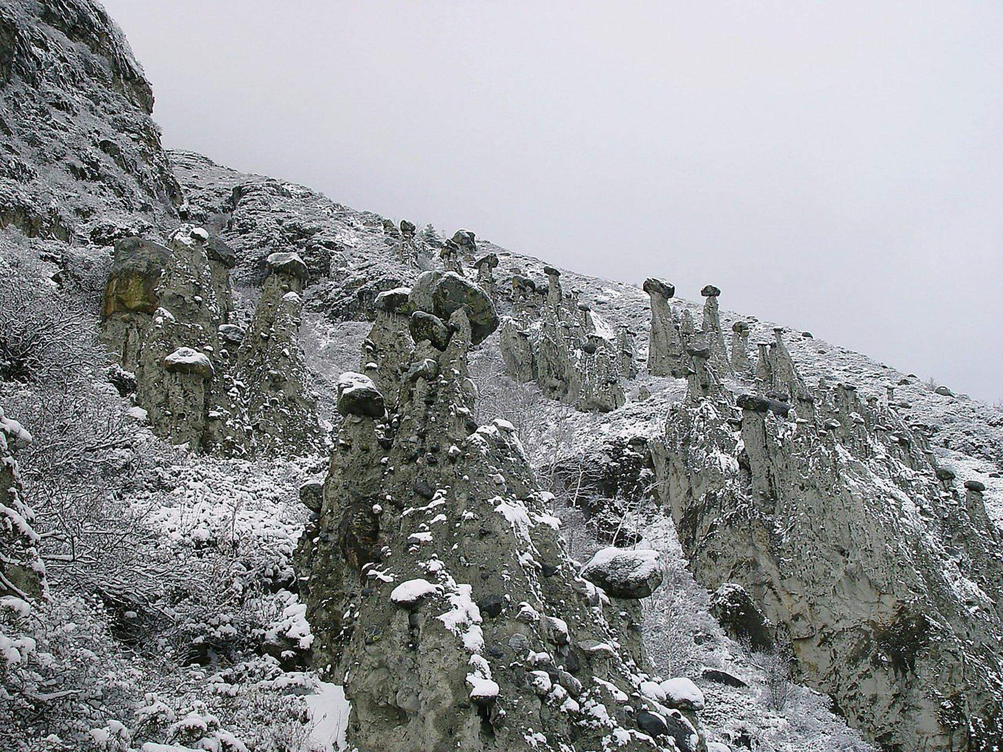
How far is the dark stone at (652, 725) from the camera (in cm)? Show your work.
Edge pixels: (637, 714), (668, 733)
Real span ≈ 35.8 cm
Span in pixels = sqrt((668 - 637)^2 + (733 - 714)^2) = 36 px
Focal length ≈ 600 px
Depth = focal length * real span / span in pixels = 600 * 35.8 / 36 = 596.7 cm
